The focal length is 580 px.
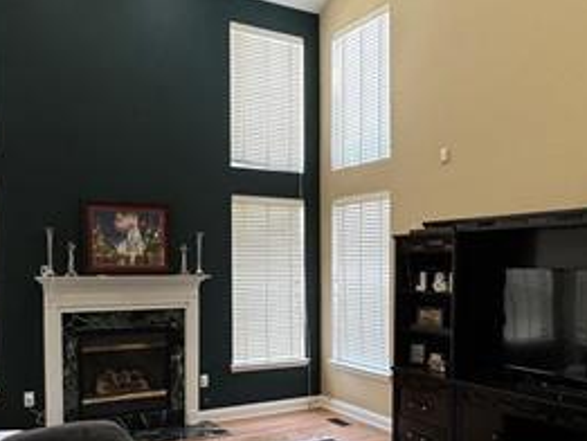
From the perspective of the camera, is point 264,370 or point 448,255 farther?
point 264,370

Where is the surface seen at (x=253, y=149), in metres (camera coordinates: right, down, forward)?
(-0.43, -0.67, 5.97)

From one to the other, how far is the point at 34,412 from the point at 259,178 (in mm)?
3038

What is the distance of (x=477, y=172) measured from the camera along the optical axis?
4575mm

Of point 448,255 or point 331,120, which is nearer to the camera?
point 448,255

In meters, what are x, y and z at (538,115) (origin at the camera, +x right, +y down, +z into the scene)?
(1.65, -0.67, 4.18)

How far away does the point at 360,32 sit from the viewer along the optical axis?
5875mm

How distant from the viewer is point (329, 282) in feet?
20.0

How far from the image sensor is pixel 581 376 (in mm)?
3587

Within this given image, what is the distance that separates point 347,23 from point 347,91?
644 mm

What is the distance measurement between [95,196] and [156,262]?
783mm

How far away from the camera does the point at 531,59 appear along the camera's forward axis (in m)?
4.24

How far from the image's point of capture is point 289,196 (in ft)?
20.2

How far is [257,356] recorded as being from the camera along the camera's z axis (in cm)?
577

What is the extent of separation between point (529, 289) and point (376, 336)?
174 centimetres

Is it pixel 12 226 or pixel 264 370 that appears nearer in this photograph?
pixel 12 226

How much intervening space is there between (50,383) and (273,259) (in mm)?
2471

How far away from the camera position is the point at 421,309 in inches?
183

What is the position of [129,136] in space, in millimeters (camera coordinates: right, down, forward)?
(-1504, -723, 5276)

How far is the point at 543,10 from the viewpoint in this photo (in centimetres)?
419

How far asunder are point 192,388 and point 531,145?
347 cm
